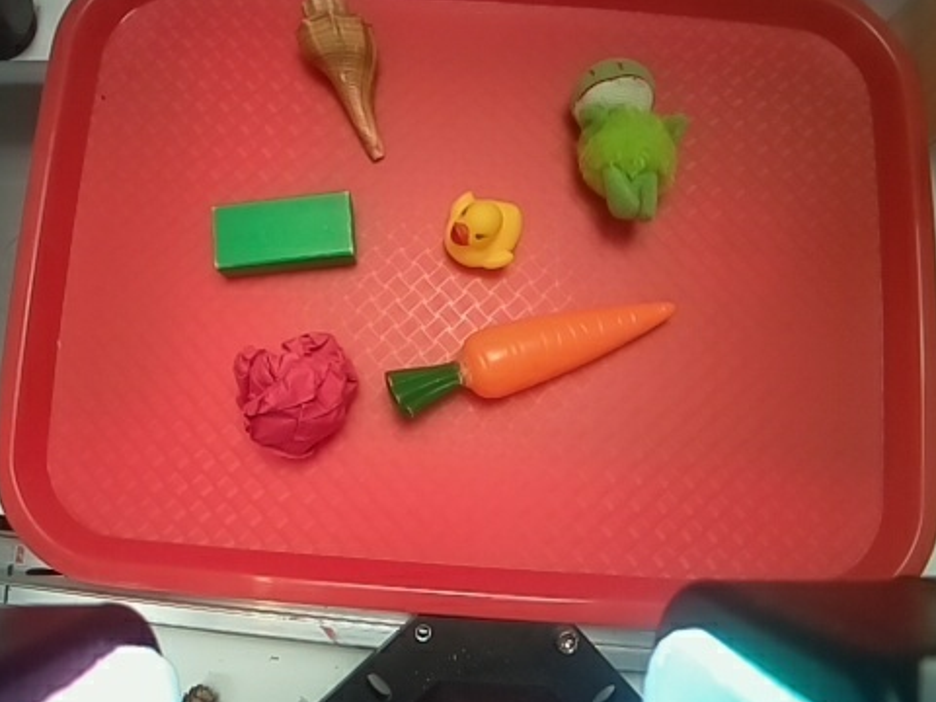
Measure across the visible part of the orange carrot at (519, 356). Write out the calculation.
True size ≈ 12.4 cm
Edge pixels: (388, 390), (666, 320)
Apparent size = √((666 - 388)² + (390 - 320)²) = 287 px
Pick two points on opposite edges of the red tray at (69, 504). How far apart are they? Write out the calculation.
True size ≈ 40.9 cm
Edge pixels: (21, 252), (931, 312)
Apparent size = √((931 - 21)² + (312 - 252)²) = 912 px
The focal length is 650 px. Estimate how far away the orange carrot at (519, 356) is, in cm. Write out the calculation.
Depth = focal length × true size / apparent size = 650 × 12.4 / 287 = 28.1 cm
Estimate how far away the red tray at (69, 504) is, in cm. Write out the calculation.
Depth = focal length × true size / apparent size = 650 × 40.9 / 912 = 29.2 cm
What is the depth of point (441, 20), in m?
0.303
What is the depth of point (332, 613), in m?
0.283
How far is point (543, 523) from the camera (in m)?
0.276
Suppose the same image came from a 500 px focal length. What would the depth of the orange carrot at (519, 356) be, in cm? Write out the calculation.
Depth = focal length × true size / apparent size = 500 × 12.4 / 287 = 21.6 cm
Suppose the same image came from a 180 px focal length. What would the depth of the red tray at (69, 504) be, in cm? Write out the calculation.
Depth = focal length × true size / apparent size = 180 × 40.9 / 912 = 8.1 cm
